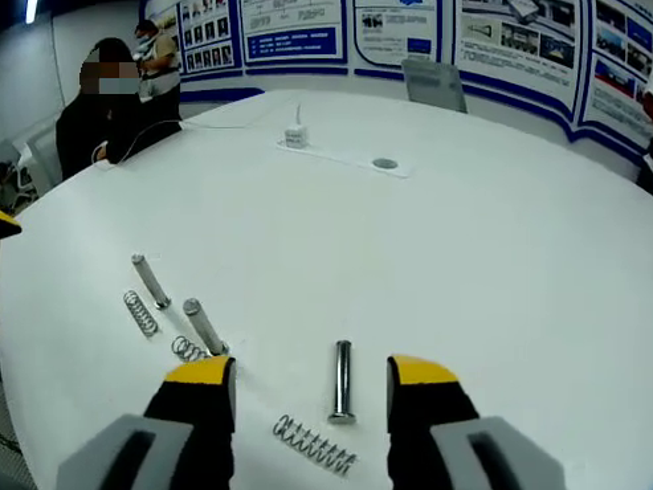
The surface at 277,23 and the surface at 509,115 are 211 centimetres apart.
Relative to the camera, the surface at 509,115 sits at a depth of 152 centimetres.
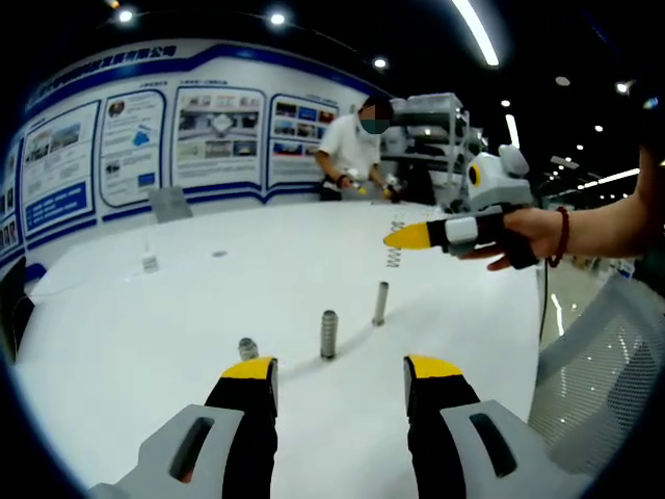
The surface at 216,205 and the surface at 346,99 are 217 centimetres apart.
Relative to the camera, the surface at 349,379 sits at a depth of 19 centimetres.
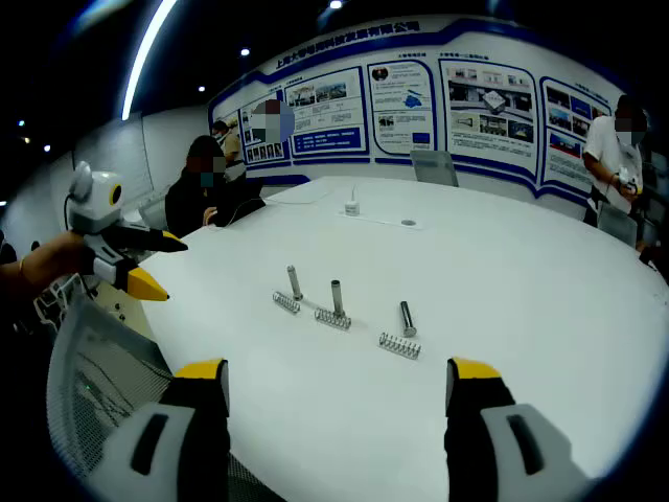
The surface at 362,170 and the surface at 489,134 are 149 centimetres apart.
Relative to the camera, the surface at 236,90 sits at a depth of 268 centimetres.
